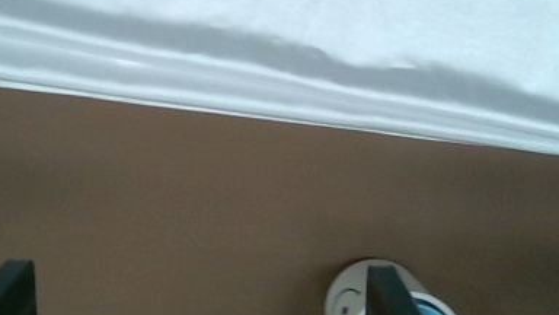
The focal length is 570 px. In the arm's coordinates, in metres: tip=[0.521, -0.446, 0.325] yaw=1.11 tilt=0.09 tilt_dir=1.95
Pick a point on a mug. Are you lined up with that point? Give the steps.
Mug: at (339, 306)
Where the gripper would land: (203, 142)
Offset right in the picture ≈ 0.110 m
Offset up in the picture ≈ -0.133 m
Picture right, in the arm's axes = (cos(yaw), sin(yaw)) = (cos(1.11), sin(1.11)) = (0.445, 0.896)
Picture up, in the arm's axes = (-sin(yaw), cos(yaw)) = (-0.896, 0.445)
Move = offset right × picture right + offset up × picture up = 0.110 × (0.445, 0.896) + (-0.133) × (-0.896, 0.445) = (0.168, 0.039) m
New position = tip + move = (0.521, -0.446) + (0.168, 0.039) = (0.689, -0.407) m
Distance to move = √(0.168² + 0.039²) = 0.172 m
Lined up (within 0.02 m)? 0.172 ≥ 0.02, so no
